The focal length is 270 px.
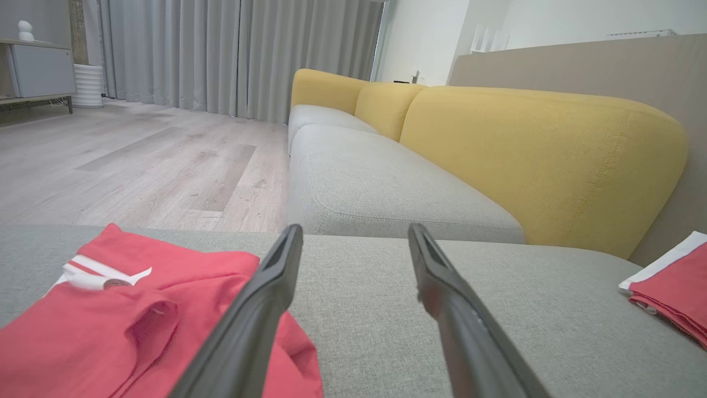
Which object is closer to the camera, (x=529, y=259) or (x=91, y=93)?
(x=529, y=259)

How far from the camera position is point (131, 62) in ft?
9.10

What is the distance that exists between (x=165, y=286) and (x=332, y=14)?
3.64m

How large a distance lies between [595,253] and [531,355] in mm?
463

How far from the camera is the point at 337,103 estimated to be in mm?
2587

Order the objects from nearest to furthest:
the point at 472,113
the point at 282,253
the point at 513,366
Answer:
the point at 513,366
the point at 282,253
the point at 472,113

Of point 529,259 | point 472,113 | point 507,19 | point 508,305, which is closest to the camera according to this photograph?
point 508,305

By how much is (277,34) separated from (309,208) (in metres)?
3.19

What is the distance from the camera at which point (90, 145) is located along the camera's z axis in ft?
4.92

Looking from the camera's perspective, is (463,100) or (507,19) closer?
(463,100)

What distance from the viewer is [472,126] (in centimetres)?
98.8

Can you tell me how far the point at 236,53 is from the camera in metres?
2.96

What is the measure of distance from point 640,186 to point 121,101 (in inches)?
156.02

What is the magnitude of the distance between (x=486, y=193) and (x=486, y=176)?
0.06m

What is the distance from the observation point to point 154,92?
2926 mm

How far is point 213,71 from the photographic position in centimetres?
297.3

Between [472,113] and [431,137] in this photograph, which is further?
[431,137]

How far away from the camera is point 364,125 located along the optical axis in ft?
6.09

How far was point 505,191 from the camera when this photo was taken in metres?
0.80

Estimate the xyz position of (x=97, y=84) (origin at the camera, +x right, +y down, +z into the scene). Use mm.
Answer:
(-2247, -1109, 2250)

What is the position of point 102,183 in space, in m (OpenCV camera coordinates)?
(-1.081, -0.118, 1.121)

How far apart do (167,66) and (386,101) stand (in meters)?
2.62

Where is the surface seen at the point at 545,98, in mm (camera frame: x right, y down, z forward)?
(553, -324, 759)
